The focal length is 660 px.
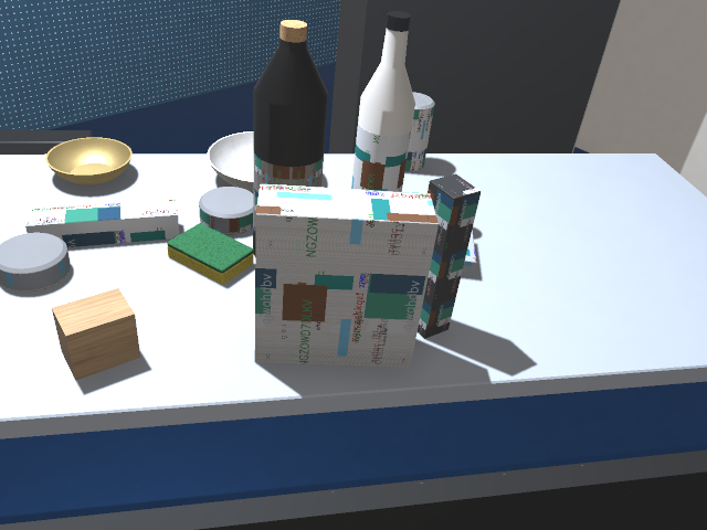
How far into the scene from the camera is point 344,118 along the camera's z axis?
2.378 m

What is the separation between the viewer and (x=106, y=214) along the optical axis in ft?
2.894

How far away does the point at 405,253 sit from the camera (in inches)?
26.05

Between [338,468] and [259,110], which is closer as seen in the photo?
[259,110]

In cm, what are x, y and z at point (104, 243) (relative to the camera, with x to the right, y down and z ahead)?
(-33.6, -2.9, 89.3)

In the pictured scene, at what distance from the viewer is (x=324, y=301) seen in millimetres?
694

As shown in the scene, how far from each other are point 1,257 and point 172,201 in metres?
0.228

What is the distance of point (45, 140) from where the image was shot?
2.375 meters

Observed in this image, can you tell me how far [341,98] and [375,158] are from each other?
155.1cm

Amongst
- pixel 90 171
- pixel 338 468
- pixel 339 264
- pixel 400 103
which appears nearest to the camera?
pixel 339 264

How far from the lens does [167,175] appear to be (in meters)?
1.060

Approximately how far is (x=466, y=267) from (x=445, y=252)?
0.599 ft

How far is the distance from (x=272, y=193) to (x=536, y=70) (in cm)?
178.9

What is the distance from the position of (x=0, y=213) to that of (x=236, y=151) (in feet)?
1.202

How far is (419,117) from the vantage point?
107.8 cm

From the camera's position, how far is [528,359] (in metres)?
0.789

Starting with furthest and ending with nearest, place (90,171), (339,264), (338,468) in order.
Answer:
(338,468) → (90,171) → (339,264)

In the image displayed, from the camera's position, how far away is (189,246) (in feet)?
2.839

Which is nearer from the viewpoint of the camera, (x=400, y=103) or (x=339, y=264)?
(x=339, y=264)

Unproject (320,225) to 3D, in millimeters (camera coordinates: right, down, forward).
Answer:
(-31, -38, 638)

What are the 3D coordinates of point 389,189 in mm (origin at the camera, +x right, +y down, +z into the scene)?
(52, -109, 954)

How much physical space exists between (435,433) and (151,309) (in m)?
1.239

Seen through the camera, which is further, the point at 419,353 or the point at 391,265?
the point at 419,353
